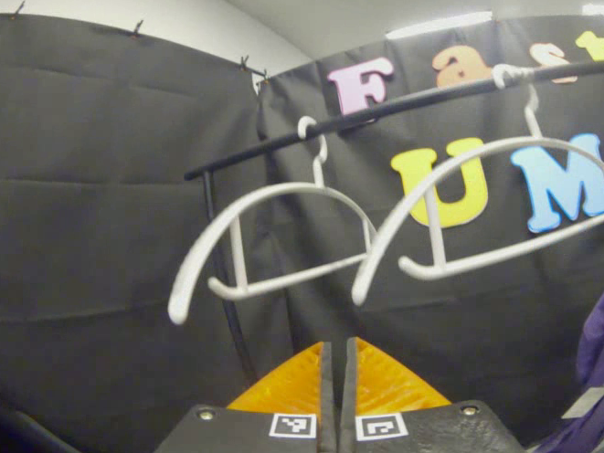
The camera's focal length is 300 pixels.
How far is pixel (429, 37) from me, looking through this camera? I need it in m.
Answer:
0.90 meters
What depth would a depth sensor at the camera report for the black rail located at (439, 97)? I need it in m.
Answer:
0.25 meters
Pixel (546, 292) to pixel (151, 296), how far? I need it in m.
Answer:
1.16 meters
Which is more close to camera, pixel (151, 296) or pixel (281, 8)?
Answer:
pixel (151, 296)
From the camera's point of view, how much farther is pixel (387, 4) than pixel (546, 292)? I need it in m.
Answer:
1.10 meters
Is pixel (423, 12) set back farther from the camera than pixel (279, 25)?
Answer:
no
